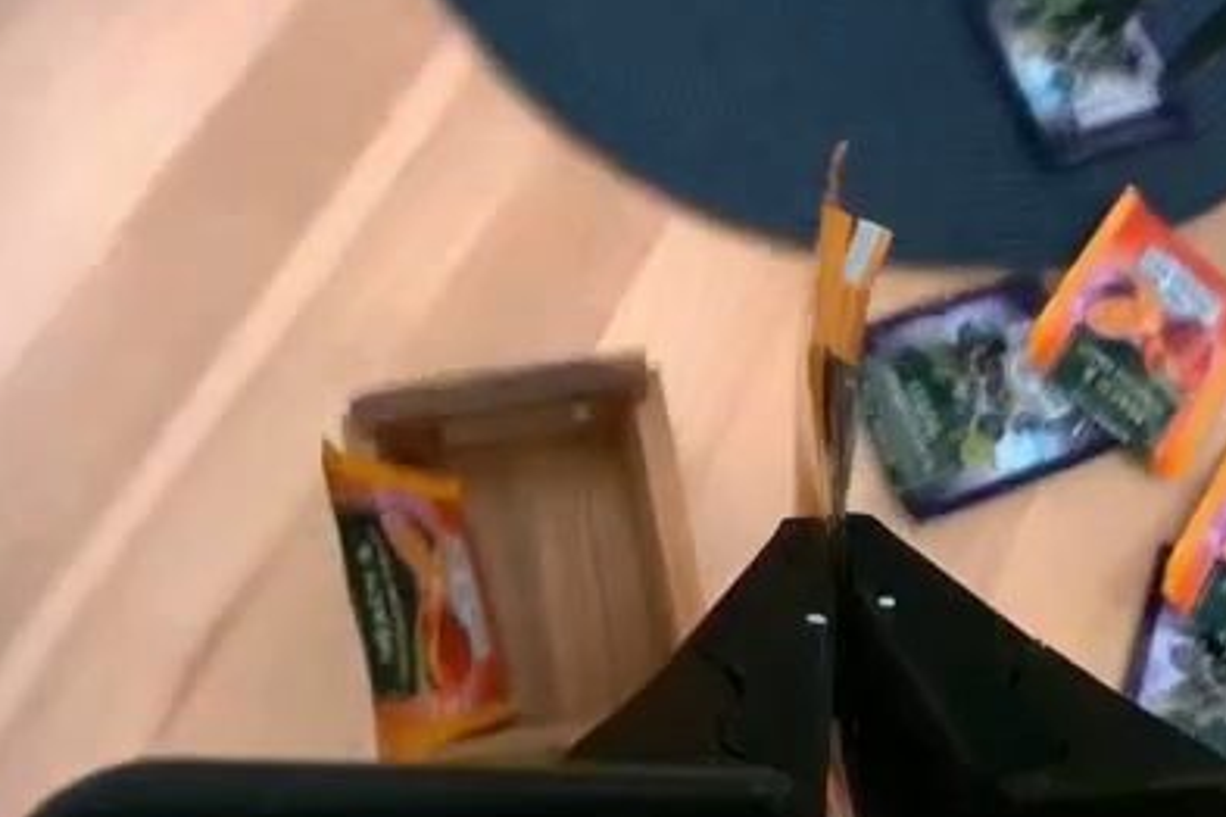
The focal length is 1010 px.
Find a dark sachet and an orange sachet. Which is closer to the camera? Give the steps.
Dark sachet: at (1068, 70), depth ≈ 35.3 cm
Orange sachet: at (397, 594), depth ≈ 22.0 cm
Comparison: 22.0 < 35.3
Closer to the camera: orange sachet
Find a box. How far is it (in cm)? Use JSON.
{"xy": [516, 519], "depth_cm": 28.2}
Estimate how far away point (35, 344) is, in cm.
28.1
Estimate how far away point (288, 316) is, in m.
0.293
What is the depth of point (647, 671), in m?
0.278
